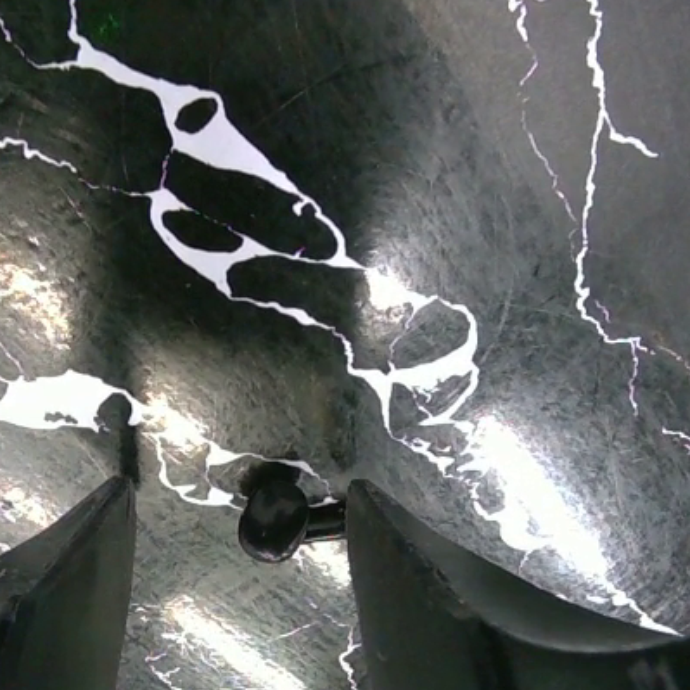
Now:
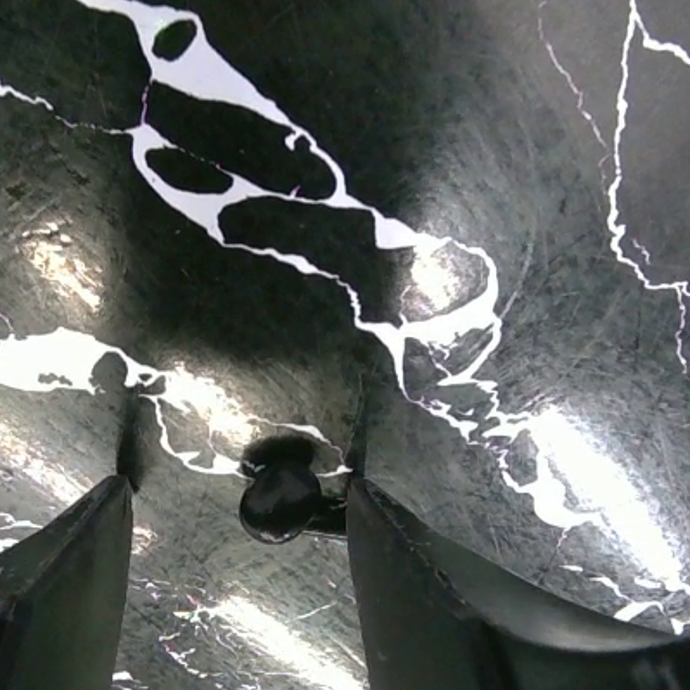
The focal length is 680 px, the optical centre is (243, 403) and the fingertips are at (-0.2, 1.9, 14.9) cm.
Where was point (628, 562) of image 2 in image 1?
[581, 581]
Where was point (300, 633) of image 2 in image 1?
[280, 651]
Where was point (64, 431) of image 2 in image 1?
[67, 466]
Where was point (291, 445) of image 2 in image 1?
[282, 478]
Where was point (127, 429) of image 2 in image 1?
[128, 464]
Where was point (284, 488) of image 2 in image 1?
[281, 504]
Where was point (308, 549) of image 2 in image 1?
[293, 572]
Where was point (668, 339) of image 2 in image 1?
[622, 386]
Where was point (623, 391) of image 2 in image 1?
[582, 431]
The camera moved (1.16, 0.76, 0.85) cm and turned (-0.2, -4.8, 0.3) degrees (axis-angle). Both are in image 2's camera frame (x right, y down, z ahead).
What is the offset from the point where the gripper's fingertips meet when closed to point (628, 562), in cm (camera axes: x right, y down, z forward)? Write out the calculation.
Match in image 1: (581, 581)
Lens distortion: small
Corrected for the turn = (581, 581) rotated by (0.2, 4.8, -0.3) degrees = (656, 585)
Shift in x = 656 − 628 = 28 px
Pixels from centre = 656 − 243 = 413 px
Depth = (focal length × move right − pixels from centre × move ahead) ÷ shift = (680 × 1.16 − 413 × 0.85) ÷ 28 = (788.8 − 351.05) ÷ 28 = 437.75 ÷ 28 = 15.6 cm
Right of the camera = (x − centre x) × depth ÷ focal length = (628 − 243) × 15.6 ÷ 680 = 8.8 cm
Down from the camera = (y − centre y) × depth ÷ focal length = (562 − 403) × 15.6 ÷ 680 = 3.6 cm
From the fingertips = (right, down, depth) − fingertips = (8.8, 3.6, 15.6) − (-0.2, 1.9, 14.9) = (9.0, 1.7, 0.7) cm
If I closed now, would that point be between the fingertips? no
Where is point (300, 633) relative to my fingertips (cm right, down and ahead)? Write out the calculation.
Match in image 1: (280, 651)
Lens distortion: small
Corrected for the turn = (280, 651) rotated by (0.2, 4.8, -0.3) degrees = (339, 650)
Shift in x = 339 − 300 = 39 px
Pixels from centre = 339 − 243 = 96 px
Depth = (focal length × move right − pixels from centre × move ahead) ÷ shift = (680 × 1.16 − 96 × 0.85) ÷ 39 = (788.8 − 81.6) ÷ 39 = 707.2 ÷ 39 = 18.1 cm
Right of the camera = (x − centre x) × depth ÷ focal length = (300 − 243) × 18.1 ÷ 680 = 1.5 cm
Down from the camera = (y − centre y) × depth ÷ focal length = (633 − 403) × 18.1 ÷ 680 = 6.1 cm
From the fingertips = (right, down, depth) − fingertips = (1.5, 6.1, 18.1) − (-0.2, 1.9, 14.9) = (1.7, 4.2, 3.2) cm
If I closed now, would that point be between the fingertips? no
